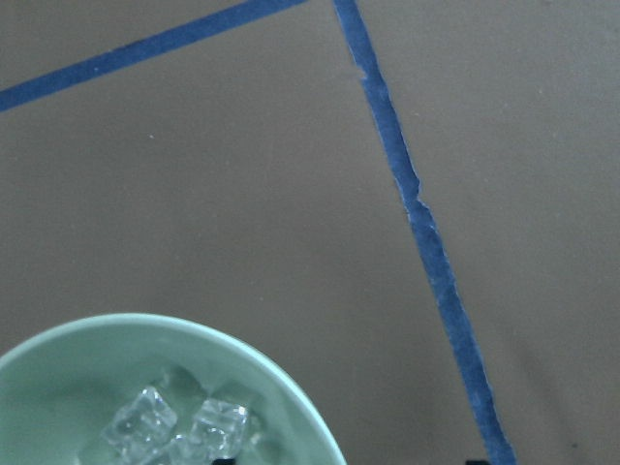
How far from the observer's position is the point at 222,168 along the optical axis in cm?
19.1

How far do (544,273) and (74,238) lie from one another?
0.196 meters

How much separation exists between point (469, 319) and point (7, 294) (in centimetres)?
19.5

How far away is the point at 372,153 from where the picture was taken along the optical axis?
0.186 metres

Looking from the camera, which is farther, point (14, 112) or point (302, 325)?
point (14, 112)

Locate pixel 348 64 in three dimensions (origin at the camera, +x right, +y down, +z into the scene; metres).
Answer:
(0.016, -0.071, 0.191)

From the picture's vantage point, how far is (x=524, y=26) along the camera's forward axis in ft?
0.611

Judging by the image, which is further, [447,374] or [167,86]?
[167,86]

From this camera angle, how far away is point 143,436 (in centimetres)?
17.0

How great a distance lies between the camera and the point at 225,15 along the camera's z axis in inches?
7.81

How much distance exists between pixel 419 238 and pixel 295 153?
0.205 feet

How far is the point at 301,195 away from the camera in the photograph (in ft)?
0.614

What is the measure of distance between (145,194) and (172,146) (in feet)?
0.077

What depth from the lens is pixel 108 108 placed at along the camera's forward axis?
0.652 ft

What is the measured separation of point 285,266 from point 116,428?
88 millimetres

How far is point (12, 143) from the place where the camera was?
20.1 cm

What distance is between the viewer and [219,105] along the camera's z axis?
0.637ft

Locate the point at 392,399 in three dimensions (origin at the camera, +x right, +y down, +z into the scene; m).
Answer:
(0.032, 0.066, 0.176)

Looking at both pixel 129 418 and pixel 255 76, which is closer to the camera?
pixel 129 418

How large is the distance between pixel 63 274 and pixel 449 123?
0.577ft

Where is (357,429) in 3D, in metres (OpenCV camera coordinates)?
(0.018, 0.078, 0.176)
